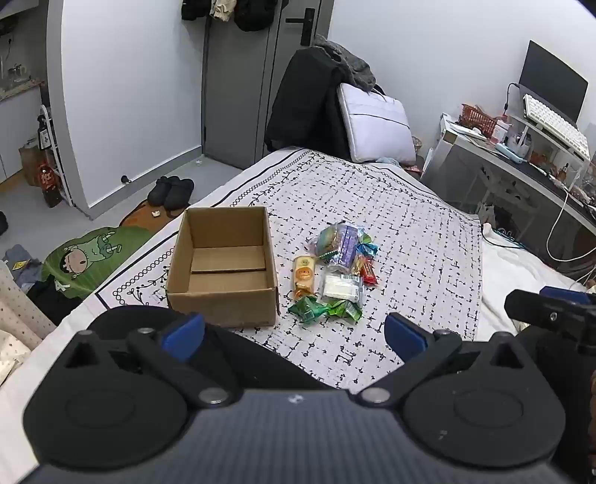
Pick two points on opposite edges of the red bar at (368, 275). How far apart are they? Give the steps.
True span ~ 4.9 cm
Opposite edges: (363, 262), (372, 286)
Span in pixels = sqrt((372 - 363)**2 + (286 - 262)**2) = 26 px
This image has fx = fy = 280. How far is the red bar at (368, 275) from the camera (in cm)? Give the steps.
Depth = focal length * true span / span in pixels = 280 * 4.9 / 26 = 52.8 cm
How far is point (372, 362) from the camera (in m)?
0.386
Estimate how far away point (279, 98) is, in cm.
83.1
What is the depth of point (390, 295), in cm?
48.2
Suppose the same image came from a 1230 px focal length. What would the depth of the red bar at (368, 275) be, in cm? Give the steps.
Depth = focal length * true span / span in pixels = 1230 * 4.9 / 26 = 231.8 cm
